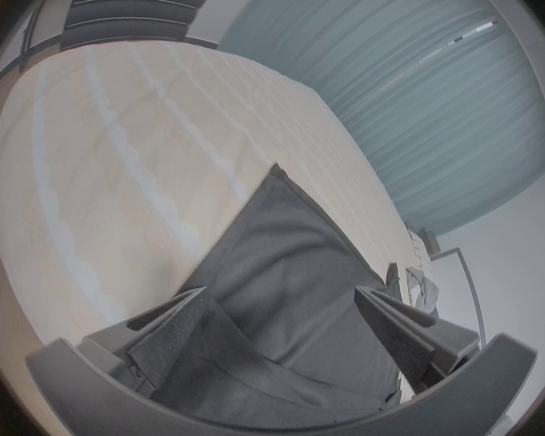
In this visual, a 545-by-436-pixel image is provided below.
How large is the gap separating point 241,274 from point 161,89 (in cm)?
25.1

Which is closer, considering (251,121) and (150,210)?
(150,210)

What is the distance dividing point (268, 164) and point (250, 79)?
0.31m

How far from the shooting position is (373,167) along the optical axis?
1.32 m

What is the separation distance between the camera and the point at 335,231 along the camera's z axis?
0.849ft

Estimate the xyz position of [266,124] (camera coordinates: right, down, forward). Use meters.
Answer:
(-0.012, -0.176, 0.272)

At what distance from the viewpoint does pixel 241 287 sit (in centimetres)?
12.7

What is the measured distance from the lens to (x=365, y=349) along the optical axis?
0.18 m

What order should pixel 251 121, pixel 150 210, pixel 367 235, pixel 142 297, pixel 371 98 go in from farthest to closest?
1. pixel 371 98
2. pixel 367 235
3. pixel 251 121
4. pixel 150 210
5. pixel 142 297

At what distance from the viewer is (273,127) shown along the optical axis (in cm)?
28.4

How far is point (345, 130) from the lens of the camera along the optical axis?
949 millimetres

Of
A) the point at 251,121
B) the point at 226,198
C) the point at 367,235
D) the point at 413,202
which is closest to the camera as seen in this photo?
the point at 226,198

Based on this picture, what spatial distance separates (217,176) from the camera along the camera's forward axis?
158 millimetres

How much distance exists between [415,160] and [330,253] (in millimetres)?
1624

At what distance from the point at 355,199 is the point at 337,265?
27.3 centimetres

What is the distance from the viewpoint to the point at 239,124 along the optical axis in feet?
0.72

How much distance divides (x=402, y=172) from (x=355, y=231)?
1.45m

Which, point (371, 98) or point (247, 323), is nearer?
point (247, 323)

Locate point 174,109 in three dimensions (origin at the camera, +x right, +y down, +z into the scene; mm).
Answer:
(-121, -130, 152)

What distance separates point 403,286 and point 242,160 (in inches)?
27.66

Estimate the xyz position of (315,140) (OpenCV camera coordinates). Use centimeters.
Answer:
(11.7, -21.4, 40.4)

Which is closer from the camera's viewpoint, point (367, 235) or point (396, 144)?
point (367, 235)

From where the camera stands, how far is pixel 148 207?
0.346 feet
